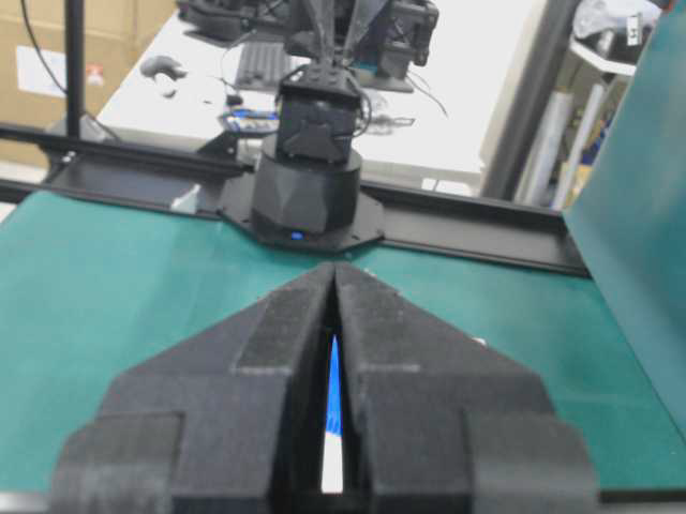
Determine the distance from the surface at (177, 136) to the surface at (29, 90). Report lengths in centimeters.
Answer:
Approximately 130.6 cm.
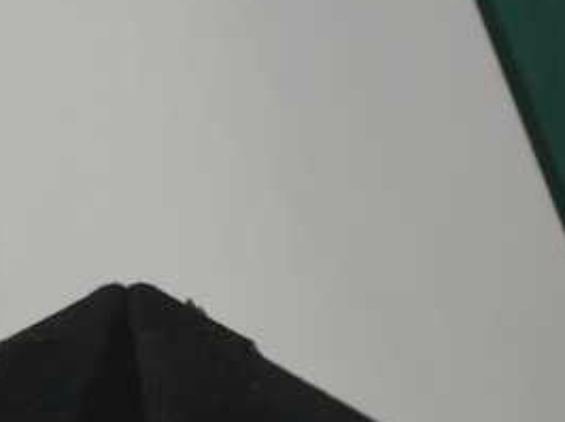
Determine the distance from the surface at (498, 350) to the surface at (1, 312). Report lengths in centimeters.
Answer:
Approximately 12.1 cm.
